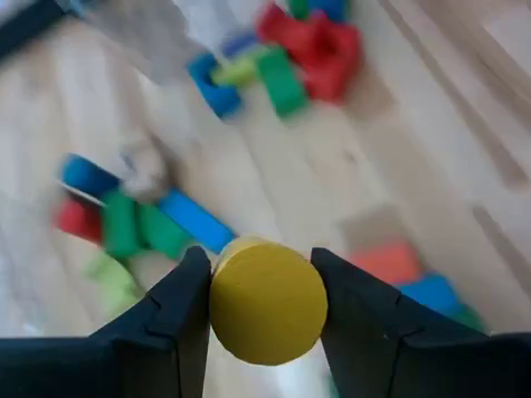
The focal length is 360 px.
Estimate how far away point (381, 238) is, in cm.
27.8
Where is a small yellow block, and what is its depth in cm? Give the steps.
Location: (268, 294)
Opposite edges: (250, 362), (284, 247)
Size in the image = √((284 - 250)² + (362 - 247)²) = 120 px
Actual size ≈ 2.9 cm
Depth = focal length · actual size / size in the image = 360 · 2.9 / 120 = 8.7 cm
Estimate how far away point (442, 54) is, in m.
0.306
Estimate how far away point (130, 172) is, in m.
0.392
